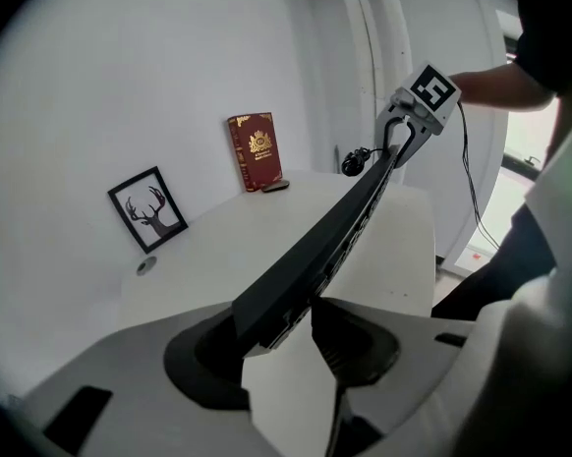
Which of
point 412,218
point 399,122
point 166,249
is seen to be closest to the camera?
point 399,122

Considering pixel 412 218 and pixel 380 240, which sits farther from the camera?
pixel 412 218

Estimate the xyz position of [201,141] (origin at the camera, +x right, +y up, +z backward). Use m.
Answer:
(-0.261, 0.275, -0.381)

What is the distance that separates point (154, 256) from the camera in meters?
0.317

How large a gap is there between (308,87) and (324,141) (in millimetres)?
358

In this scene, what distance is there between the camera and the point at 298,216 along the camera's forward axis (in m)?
0.368

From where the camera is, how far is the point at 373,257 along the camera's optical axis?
23.4 cm

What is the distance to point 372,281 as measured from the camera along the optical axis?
0.201 meters

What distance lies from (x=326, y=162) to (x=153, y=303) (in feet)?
3.771

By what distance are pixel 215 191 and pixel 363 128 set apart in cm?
80.0

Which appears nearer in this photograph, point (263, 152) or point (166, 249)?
point (166, 249)

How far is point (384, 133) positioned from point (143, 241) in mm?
637

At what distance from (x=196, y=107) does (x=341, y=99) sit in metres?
0.918

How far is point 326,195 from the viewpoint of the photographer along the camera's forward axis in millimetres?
440

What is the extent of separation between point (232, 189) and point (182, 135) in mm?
254

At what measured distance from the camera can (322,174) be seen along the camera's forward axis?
23.52 inches

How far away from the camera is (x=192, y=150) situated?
37.0 centimetres

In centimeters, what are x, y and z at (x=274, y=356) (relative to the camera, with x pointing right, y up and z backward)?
(-1.1, -15.1, -14.4)

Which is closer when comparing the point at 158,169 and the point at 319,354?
the point at 319,354

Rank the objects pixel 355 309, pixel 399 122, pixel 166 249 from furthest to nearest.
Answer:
pixel 166 249, pixel 399 122, pixel 355 309

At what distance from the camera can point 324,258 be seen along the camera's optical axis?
98 millimetres

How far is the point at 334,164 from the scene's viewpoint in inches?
42.78

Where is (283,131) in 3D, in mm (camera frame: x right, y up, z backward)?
(-7, 456, -617)
